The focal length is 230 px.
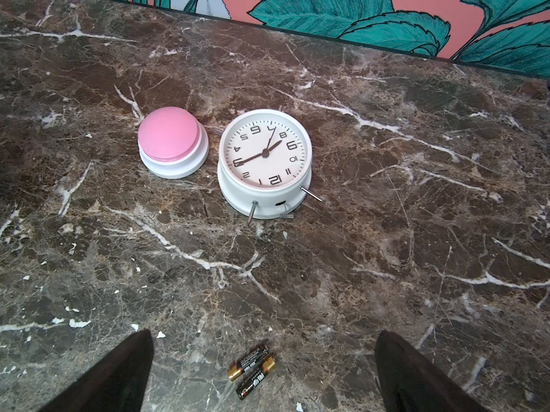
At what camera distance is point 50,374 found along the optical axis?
20.4cm

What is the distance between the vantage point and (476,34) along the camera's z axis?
0.394 metres

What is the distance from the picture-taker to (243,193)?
23.9 centimetres

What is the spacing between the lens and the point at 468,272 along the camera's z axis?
0.893 ft

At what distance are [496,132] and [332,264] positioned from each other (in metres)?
0.307

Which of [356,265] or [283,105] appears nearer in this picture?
[356,265]

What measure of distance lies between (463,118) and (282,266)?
1.102ft

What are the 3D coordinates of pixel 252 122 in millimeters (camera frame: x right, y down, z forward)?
(-27, -90, 269)

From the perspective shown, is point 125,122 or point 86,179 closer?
point 86,179

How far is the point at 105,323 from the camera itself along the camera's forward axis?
22.4cm

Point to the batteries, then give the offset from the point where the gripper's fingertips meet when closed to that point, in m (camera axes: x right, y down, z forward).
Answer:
[251, 371], offset (-0.017, 0.097, 0.127)

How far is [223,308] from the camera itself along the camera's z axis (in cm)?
23.8

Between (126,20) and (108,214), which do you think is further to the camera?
(126,20)

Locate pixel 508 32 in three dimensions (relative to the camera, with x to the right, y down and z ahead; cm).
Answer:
(35.6, -24.9, 38.5)

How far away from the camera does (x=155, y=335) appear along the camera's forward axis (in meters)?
0.223

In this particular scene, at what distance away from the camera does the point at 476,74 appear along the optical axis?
387 mm

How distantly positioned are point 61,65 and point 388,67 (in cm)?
50.5

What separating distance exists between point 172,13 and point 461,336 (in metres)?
0.592
